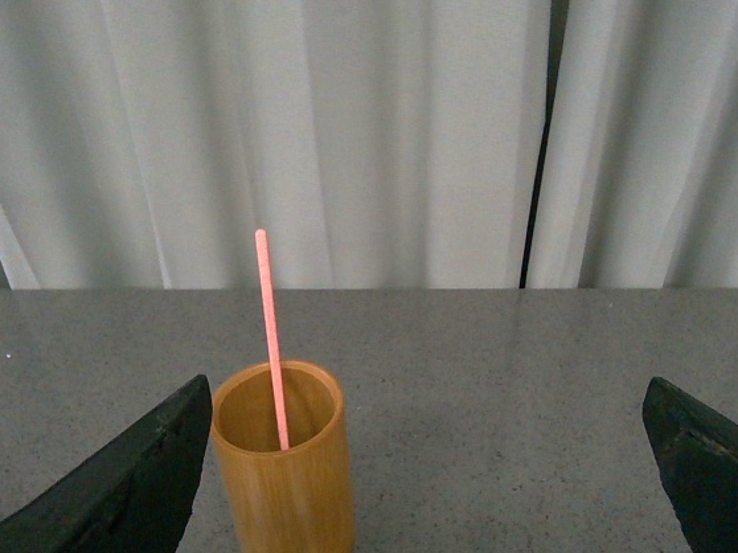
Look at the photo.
Prompt: Depth to the spot at pixel (95, 406), please. A rough figure will do.
Response: 19 inches

Prompt: Need the closer of the spot at pixel (273, 8) and the holder seen at (285, 490) to the camera.
Response: the holder seen at (285, 490)

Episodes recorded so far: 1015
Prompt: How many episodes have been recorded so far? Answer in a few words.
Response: 1015 episodes

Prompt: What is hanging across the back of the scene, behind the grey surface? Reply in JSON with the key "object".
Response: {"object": "curtain"}

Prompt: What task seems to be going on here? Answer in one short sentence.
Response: The gripper seems to be putting a thin pink stick into a cup or taking it out.

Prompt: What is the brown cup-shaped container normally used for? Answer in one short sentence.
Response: It is normally used to hold things, such as a drink or upright items like pens.

